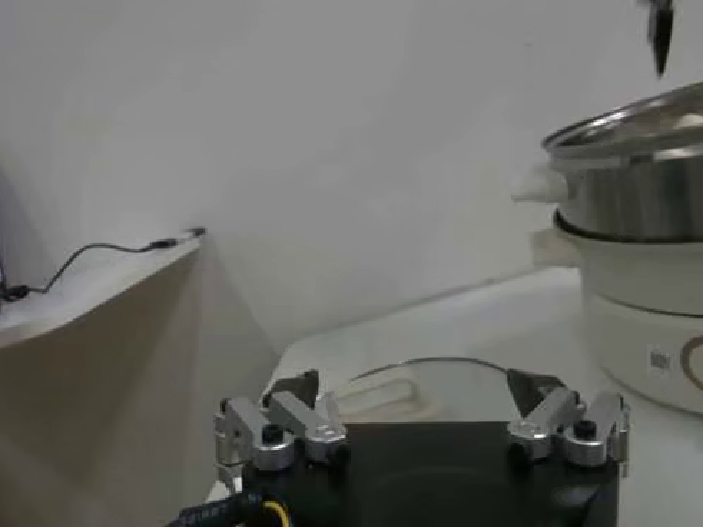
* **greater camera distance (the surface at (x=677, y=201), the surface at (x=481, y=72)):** the surface at (x=481, y=72)
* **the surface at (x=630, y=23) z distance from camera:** 0.62 m
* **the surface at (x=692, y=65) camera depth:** 0.62 m
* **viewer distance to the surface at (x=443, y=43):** 0.65 m
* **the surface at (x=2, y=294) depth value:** 0.67 m
